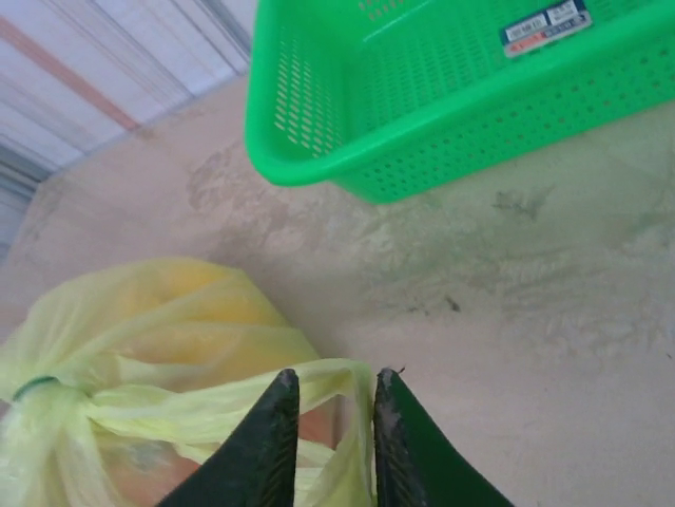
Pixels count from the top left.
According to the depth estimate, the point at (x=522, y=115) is 8.5 inches from the camera.
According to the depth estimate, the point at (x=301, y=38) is 13.8 inches from the camera.
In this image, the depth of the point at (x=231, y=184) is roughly 16.8 inches.
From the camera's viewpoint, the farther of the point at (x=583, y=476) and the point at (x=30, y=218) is the point at (x=30, y=218).
